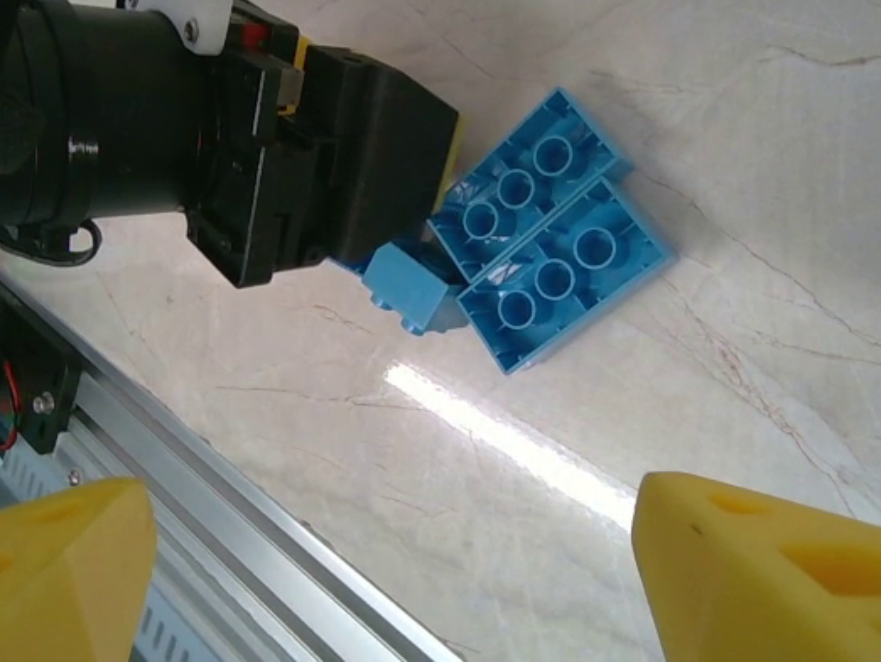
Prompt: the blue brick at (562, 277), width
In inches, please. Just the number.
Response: 1.3

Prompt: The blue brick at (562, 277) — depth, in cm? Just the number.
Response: 21.2

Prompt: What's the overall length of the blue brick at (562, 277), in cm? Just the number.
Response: 6.5

